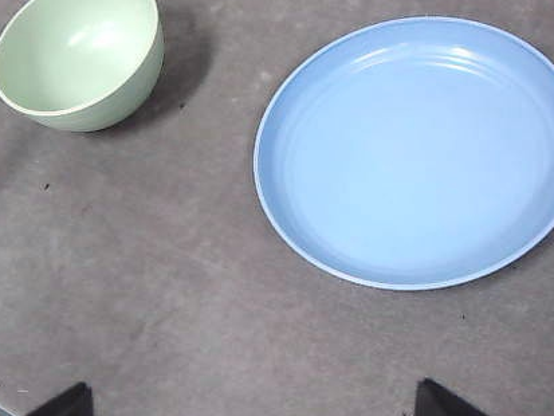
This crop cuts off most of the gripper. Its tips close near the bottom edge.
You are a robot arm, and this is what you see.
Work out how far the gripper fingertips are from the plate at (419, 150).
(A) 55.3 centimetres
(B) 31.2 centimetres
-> B
